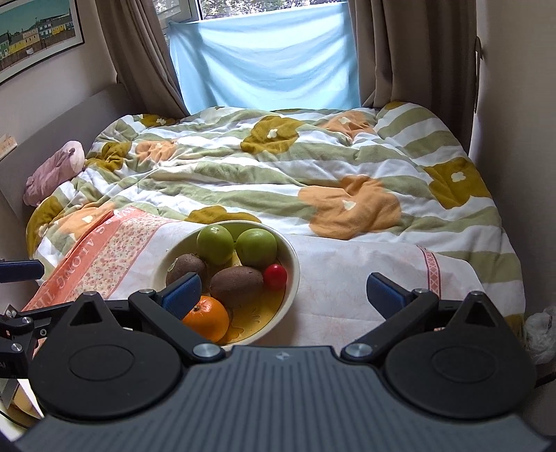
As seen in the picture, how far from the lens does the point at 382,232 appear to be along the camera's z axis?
60.5 cm

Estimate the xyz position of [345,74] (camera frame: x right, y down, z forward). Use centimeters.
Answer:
(36.1, -77.2, 125.8)

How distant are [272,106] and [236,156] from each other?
0.680 m

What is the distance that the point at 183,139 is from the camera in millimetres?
1119

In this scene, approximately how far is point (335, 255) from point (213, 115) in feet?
3.913

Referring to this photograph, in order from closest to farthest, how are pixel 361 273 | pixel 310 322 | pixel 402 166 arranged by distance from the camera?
1. pixel 310 322
2. pixel 361 273
3. pixel 402 166

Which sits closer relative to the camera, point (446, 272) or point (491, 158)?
point (446, 272)

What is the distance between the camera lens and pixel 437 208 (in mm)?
607

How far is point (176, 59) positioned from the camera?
1.407m

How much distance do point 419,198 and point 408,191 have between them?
38 mm

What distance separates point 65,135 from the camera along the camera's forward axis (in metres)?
1.014

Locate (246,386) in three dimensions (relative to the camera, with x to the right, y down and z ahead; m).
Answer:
(-0.007, 0.036, 0.045)

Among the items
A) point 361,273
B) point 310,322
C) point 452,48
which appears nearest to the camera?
point 310,322

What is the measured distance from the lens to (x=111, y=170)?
3.370ft

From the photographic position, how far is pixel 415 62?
870 millimetres

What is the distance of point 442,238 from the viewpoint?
1.700 ft

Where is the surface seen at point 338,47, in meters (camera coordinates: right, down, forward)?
(0.315, -0.901, 1.170)

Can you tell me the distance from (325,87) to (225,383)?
1.521m

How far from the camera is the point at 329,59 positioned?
123.4cm

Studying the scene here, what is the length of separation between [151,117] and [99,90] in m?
0.476

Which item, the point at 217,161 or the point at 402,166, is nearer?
the point at 402,166

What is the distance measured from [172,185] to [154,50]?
39.82 inches

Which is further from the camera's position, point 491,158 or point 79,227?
point 491,158
